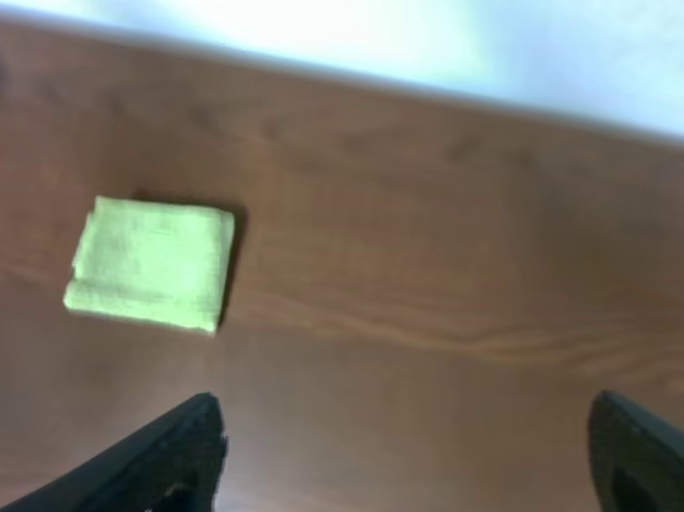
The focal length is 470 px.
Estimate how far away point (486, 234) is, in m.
0.581
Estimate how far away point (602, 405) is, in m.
0.086
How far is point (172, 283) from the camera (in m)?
0.488
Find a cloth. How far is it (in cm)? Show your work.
Position in the image: (149, 264)
Opposite edges: (78, 249), (225, 272)
Size in pixels = √((225 − 78)² + (272 − 249)²) = 149 px
Physical size ≈ 16.0 cm
Depth = focal length × physical size / size in pixels = 470 × 16.0 / 149 = 50.5 cm
